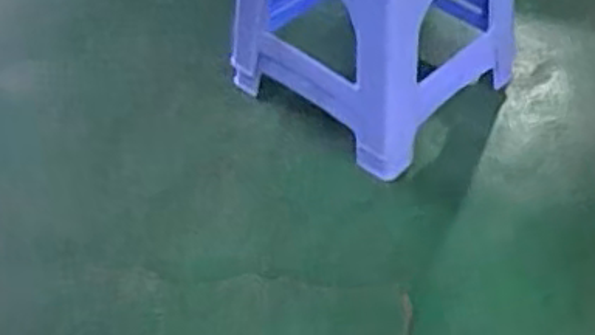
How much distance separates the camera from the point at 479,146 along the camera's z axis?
1.045m

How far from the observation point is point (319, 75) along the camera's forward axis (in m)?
1.015

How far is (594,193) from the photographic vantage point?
3.285ft

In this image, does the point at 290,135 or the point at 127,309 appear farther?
the point at 290,135

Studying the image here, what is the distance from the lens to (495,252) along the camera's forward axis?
95.0cm

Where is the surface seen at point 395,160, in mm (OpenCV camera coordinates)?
(116, -8, 1022)

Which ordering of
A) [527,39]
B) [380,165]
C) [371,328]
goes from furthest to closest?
1. [527,39]
2. [380,165]
3. [371,328]

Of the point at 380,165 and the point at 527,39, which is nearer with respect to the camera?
the point at 380,165

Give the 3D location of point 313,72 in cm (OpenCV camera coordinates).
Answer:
(1.9, -11.1, 101.7)

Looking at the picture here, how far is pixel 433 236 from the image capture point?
0.980m

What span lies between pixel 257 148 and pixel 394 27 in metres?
0.252

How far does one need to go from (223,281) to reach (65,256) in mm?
165

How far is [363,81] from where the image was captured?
978mm

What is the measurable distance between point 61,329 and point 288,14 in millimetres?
474

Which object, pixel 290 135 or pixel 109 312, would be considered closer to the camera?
pixel 109 312

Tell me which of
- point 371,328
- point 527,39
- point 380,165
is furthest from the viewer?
point 527,39

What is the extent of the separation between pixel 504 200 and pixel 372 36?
0.811 feet

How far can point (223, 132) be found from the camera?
3.743 ft

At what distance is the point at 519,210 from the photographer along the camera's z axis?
99.4 centimetres

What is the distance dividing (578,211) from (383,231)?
22.8 cm

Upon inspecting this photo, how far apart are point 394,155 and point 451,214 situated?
0.314ft

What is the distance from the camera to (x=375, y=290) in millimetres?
942

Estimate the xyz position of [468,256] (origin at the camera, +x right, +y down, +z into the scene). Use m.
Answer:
(0.188, 0.098, 0.954)
